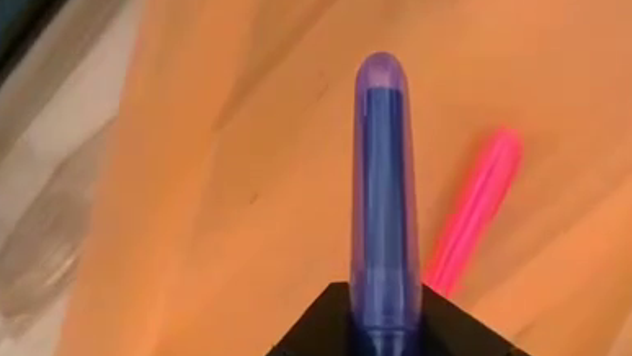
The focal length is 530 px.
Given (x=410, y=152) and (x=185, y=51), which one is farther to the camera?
(x=185, y=51)

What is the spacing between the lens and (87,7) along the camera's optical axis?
0.187 meters

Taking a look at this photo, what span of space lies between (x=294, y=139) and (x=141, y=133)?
56mm

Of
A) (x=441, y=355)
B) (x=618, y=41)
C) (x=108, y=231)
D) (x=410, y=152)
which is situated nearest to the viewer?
(x=441, y=355)

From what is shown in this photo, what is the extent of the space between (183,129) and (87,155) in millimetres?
38

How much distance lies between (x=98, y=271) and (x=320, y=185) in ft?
0.310

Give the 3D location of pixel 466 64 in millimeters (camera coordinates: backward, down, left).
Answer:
(-179, -38, -51)

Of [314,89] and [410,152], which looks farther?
[314,89]

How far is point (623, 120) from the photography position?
0.178m

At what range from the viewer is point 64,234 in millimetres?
206

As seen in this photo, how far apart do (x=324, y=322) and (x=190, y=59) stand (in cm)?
13.0

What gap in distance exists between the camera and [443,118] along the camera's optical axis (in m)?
0.184

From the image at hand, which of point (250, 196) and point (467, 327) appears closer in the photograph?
point (467, 327)

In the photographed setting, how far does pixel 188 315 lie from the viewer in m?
0.208

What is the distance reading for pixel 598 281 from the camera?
189 mm

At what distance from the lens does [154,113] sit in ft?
0.631

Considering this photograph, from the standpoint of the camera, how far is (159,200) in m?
0.199

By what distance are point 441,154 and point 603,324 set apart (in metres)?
0.091

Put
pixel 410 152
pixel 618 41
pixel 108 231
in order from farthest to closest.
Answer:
pixel 108 231 > pixel 618 41 > pixel 410 152

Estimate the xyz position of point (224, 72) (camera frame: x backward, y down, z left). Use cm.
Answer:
(-18.7, -3.6, 3.1)

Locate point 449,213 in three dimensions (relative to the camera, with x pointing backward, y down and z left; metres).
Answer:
(-0.189, 0.013, -0.048)

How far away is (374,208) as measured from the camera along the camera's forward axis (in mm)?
89

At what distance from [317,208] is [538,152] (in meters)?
0.080
